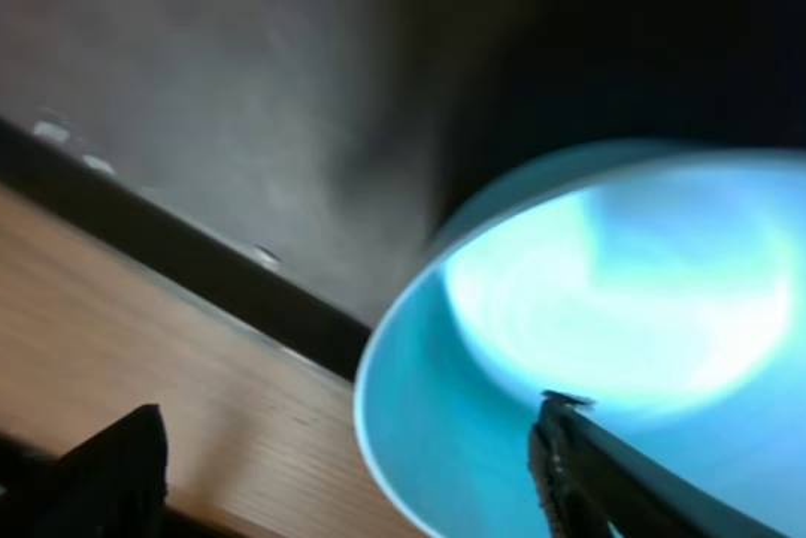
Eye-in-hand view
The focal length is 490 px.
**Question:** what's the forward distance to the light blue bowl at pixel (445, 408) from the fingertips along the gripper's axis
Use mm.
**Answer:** The light blue bowl at pixel (445, 408): 40 millimeters.

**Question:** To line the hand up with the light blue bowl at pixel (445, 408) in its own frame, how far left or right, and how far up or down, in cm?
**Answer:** It's 3.1 centimeters right and 2.5 centimeters down in the gripper's frame.

